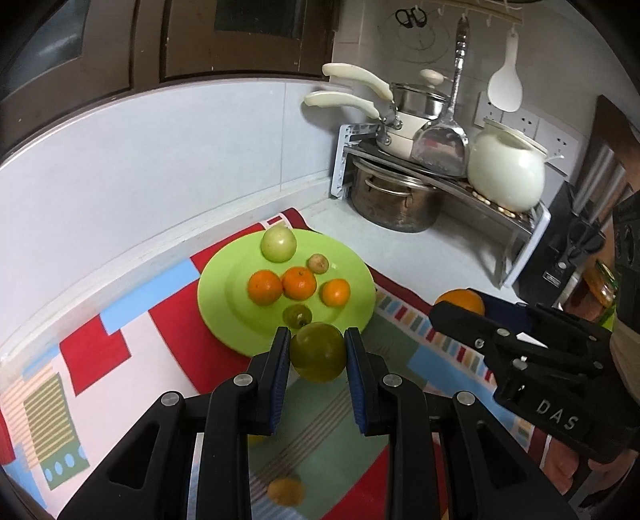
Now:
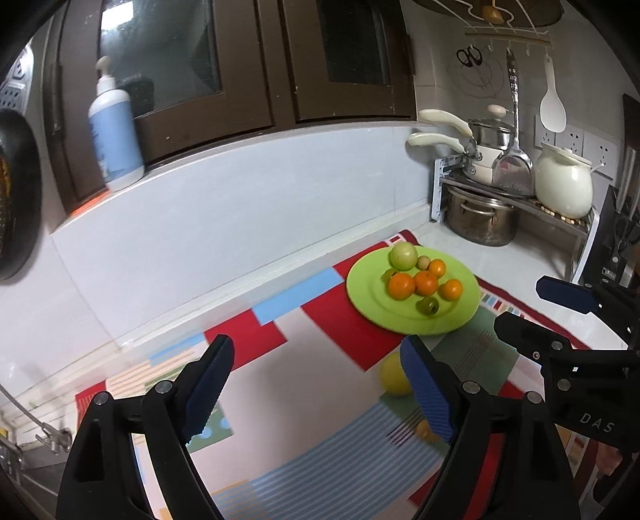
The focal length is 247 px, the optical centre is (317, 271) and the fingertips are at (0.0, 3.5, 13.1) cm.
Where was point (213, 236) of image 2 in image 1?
[52, 232]
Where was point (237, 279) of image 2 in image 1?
[87, 276]
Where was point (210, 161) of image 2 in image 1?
[51, 137]
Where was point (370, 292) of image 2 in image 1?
[227, 294]
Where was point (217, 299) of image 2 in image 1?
[68, 302]
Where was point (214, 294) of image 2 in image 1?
[66, 296]
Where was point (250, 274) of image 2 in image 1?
[96, 272]
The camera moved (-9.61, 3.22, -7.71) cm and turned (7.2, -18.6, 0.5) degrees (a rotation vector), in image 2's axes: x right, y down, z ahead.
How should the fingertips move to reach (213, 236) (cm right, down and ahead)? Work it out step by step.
Same point in image 1: (52, 232)
Lens distortion: too large to triangulate
Depth ≈ 31.4 cm
Right of the camera ≈ -14.2 cm
Down from the camera ≈ -4.8 cm
Offset = (right, down, depth) − fingertips = (-14.2, -4.8, 31.4) − (0.0, 3.5, 13.1) = (-14.2, -8.3, 18.3) cm
Between the fingers? no
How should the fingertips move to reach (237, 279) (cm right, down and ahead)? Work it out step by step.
Same point in image 1: (87, 276)
Lens distortion: too large to triangulate
Depth ≈ 36.4 cm
Right of the camera ≈ -12.3 cm
Down from the camera ≈ 1.1 cm
Offset = (right, down, depth) − fingertips = (-12.3, 1.1, 36.4) − (0.0, 3.5, 13.1) = (-12.3, -2.4, 23.3) cm
Between the fingers? no
